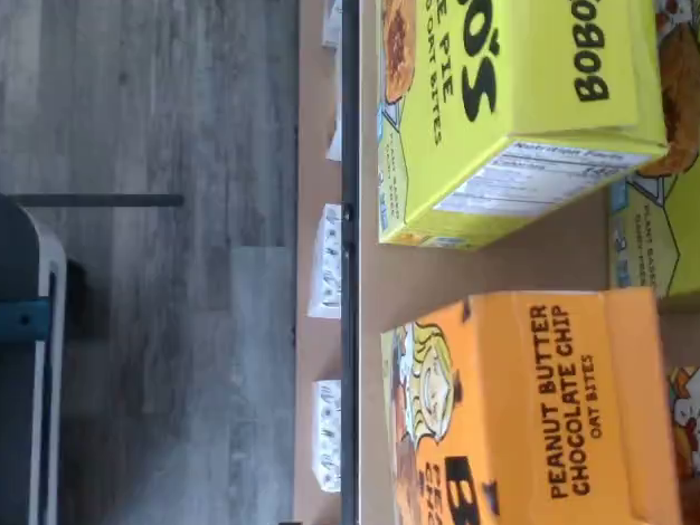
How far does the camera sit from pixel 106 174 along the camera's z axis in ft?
3.402

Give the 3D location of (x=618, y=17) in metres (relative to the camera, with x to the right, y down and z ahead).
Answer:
(0.073, -0.066, 0.184)

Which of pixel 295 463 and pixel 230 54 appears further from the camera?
pixel 230 54

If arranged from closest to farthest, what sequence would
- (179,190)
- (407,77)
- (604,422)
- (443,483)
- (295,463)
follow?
1. (604,422)
2. (443,483)
3. (407,77)
4. (295,463)
5. (179,190)

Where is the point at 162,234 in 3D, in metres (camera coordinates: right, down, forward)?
(-0.285, -0.043, 1.031)

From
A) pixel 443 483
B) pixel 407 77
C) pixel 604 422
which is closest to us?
pixel 604 422

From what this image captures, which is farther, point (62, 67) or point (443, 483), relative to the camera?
point (62, 67)

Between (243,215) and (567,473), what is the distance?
92.6 centimetres

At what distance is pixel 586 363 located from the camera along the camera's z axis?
16.7 centimetres

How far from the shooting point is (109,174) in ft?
3.404

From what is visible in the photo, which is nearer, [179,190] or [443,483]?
[443,483]

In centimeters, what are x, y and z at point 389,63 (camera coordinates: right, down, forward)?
(1.7, -8.7, 29.7)

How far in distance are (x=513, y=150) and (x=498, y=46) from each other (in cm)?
2.9

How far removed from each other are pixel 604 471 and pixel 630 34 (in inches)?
4.53

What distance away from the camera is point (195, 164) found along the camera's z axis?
3.467 ft

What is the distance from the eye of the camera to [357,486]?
30.6 cm

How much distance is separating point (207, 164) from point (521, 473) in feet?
3.144

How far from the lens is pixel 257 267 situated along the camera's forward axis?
104.0cm

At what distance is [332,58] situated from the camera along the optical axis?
1038 mm

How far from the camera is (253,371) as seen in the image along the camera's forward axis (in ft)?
3.310

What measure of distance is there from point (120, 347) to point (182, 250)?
0.554 ft

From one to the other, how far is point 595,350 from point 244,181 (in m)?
0.935

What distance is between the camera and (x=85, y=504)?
3.103ft
